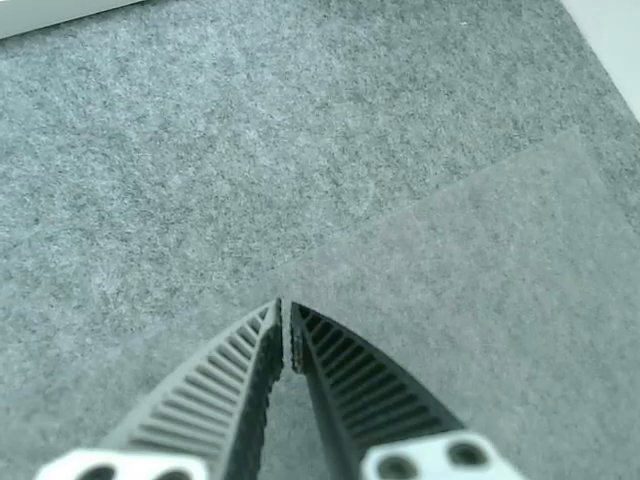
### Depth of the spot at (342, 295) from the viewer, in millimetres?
about 227 mm

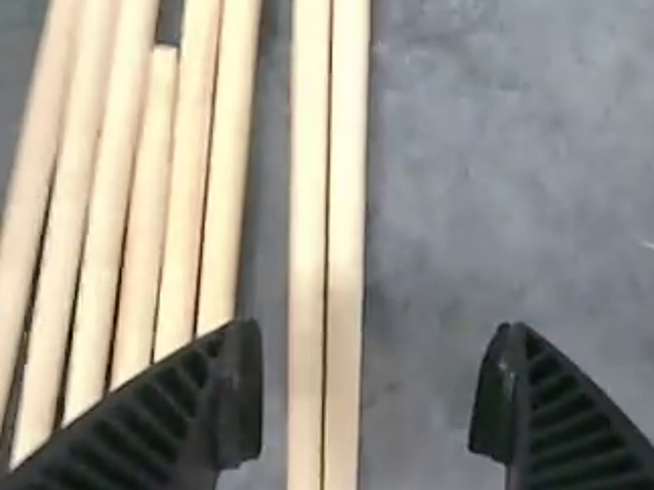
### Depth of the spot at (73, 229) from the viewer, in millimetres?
about 137 mm

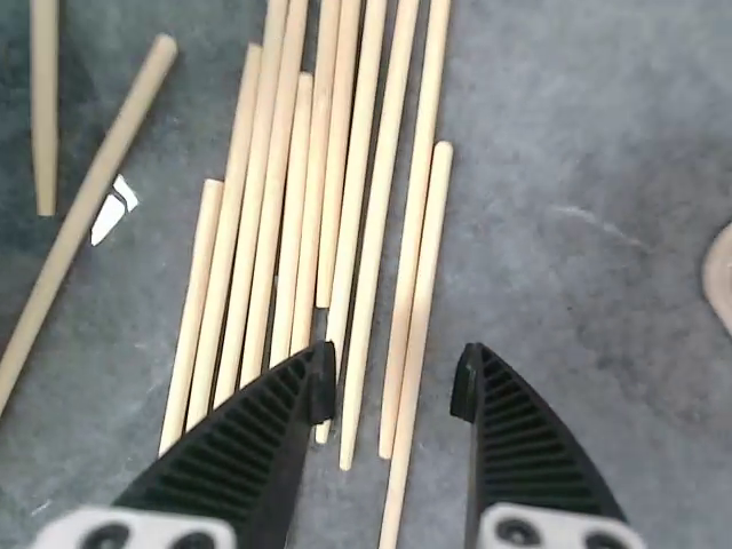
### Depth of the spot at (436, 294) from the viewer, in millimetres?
about 165 mm

